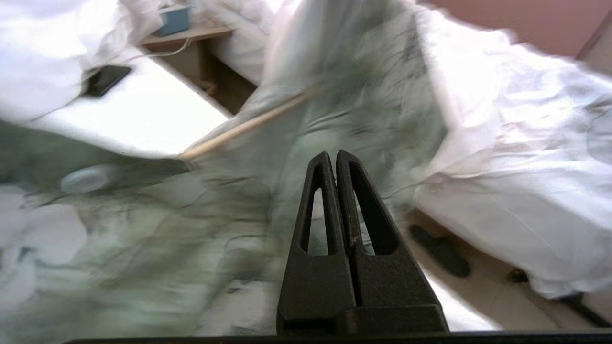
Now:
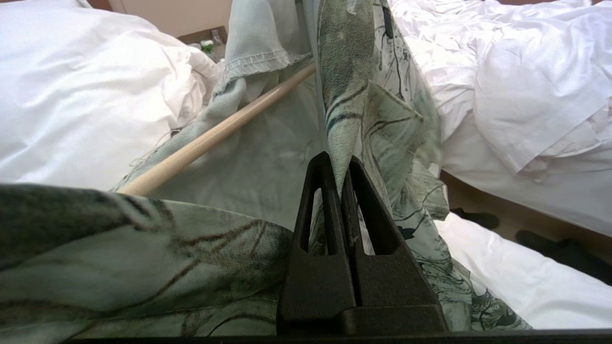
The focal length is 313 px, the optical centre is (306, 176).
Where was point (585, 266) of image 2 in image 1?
[449, 261]
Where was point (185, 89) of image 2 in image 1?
[109, 26]
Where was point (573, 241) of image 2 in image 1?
[447, 241]
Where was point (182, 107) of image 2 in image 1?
[101, 45]
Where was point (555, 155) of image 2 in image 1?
[449, 175]
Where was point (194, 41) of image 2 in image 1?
out of view
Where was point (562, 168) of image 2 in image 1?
[452, 185]
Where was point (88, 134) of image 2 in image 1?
out of view
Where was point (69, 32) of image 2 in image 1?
out of view
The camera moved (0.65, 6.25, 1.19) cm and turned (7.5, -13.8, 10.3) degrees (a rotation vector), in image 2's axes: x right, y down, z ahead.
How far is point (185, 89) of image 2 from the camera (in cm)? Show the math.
Match in image 1: (109, 26)
Lens distortion: small
Without the rotation = (109, 26) rotated by (-7.5, 13.8, -10.3) degrees = (192, 112)
Disparity in y = 112 - 89 = 23 px
Pixels from centre = 112 - 176 = -64 px
Depth = (focal length * move down - pixels from centre * move ahead) / disparity = (313 * 6.25 - (-64) * 1.19) / 23 = (1956.25 - (-76.16)) / 23 = 2032.41 / 23 = 88.4 cm
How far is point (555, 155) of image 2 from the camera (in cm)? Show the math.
Match in image 1: (449, 175)
Lens distortion: small
Without the rotation = (449, 175) rotated by (-7.5, 13.8, -10.3) degrees = (555, 182)
Disparity in y = 182 - 155 = 27 px
Pixels from centre = 182 - 176 = 6 px
Depth = (focal length * move down - pixels from centre * move ahead) / disparity = (313 * 6.25 - 6 * 1.19) / 27 = (1956.25 - 7.14) / 27 = 1949.11 / 27 = 72.2 cm
